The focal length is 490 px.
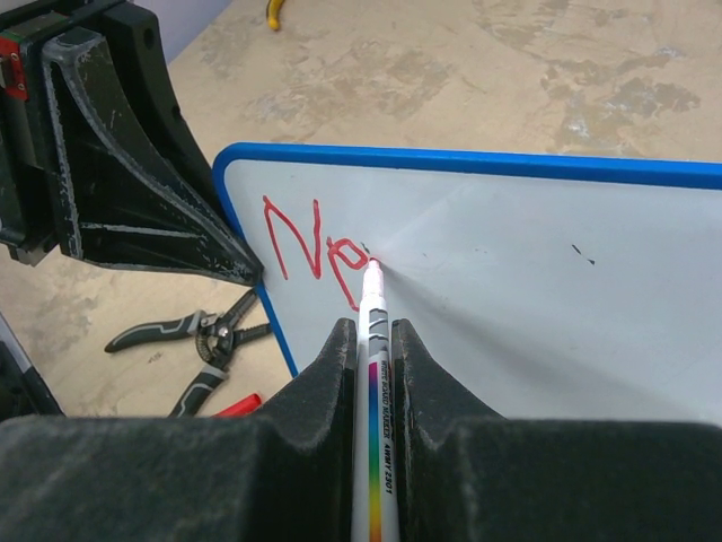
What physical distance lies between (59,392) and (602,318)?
1.582 feet

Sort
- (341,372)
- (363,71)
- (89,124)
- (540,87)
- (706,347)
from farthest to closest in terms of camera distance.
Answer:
(363,71)
(540,87)
(89,124)
(706,347)
(341,372)

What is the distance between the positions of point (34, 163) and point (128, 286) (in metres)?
0.331

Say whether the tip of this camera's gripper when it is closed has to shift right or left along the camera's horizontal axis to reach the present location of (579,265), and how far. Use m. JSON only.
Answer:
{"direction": "right", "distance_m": 0.068}

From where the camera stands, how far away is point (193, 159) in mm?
222

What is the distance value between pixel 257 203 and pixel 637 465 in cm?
19.8

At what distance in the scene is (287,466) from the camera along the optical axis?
44mm

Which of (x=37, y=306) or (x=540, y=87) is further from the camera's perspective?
(x=37, y=306)

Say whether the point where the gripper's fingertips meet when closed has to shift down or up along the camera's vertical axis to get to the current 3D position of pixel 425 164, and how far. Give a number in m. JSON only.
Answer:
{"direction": "up", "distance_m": 0.064}

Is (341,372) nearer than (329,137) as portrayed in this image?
Yes

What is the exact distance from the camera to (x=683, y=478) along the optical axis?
31 mm

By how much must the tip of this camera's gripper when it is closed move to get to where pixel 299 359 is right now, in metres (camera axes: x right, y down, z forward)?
(-0.039, 0.022, 0.133)

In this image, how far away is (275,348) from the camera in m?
0.401

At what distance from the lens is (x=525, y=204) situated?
6.09 inches

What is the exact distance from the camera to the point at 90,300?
508 mm

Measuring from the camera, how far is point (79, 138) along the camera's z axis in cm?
18.9

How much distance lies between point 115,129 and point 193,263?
7.2 centimetres

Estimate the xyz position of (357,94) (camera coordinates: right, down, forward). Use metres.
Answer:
(-0.004, -0.182, 0.509)

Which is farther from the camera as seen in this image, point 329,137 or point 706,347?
point 329,137

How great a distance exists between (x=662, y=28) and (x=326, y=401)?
1.573 ft

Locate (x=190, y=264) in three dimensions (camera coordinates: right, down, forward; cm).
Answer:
(-8.1, -0.3, 23.7)

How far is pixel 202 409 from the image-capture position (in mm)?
400

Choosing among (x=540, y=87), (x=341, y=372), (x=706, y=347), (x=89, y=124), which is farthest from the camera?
(x=540, y=87)

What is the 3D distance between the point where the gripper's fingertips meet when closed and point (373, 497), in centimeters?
5.2

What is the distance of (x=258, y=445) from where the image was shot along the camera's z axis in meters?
0.039

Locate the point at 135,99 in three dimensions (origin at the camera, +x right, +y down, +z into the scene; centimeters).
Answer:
(-9.1, -6.9, 20.3)

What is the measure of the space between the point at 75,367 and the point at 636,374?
1.576ft
